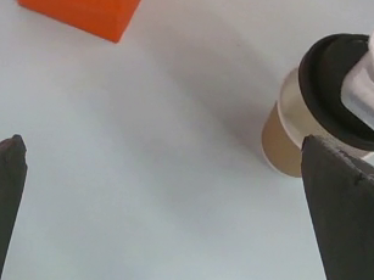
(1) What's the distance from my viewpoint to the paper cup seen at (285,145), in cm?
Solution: 38.4 cm
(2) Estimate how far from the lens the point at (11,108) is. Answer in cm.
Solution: 42.2 cm
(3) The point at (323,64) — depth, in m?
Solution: 0.320 m
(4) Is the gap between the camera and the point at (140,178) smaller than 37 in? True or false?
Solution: true
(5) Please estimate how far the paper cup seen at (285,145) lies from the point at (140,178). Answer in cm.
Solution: 12.8 cm
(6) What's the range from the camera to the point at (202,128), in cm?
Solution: 44.7 cm
